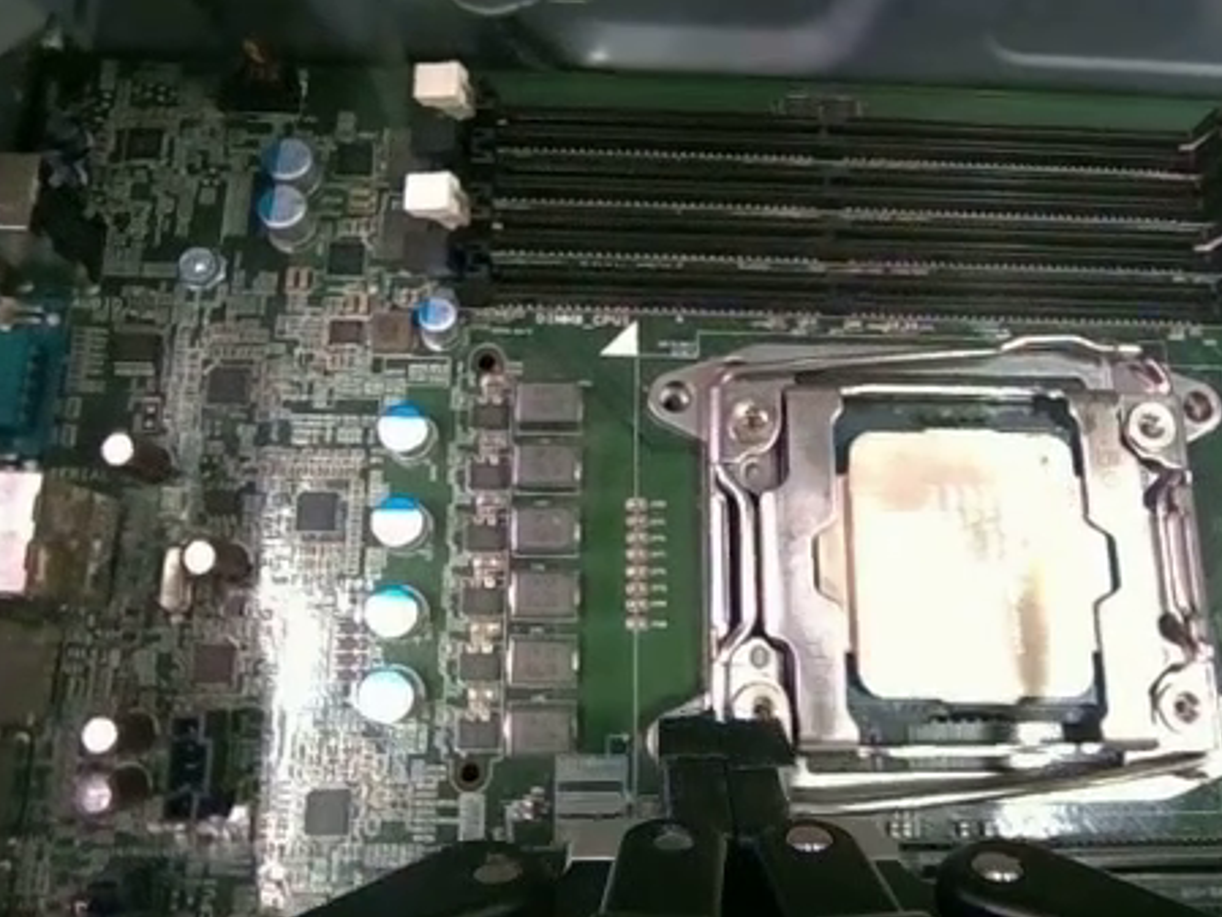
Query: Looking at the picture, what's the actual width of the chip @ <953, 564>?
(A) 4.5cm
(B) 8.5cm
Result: A
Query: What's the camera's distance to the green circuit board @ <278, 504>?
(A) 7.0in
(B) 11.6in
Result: A
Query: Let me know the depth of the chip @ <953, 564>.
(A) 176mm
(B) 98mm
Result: A
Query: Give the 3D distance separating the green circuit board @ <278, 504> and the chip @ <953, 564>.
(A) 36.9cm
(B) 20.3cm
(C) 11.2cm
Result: C
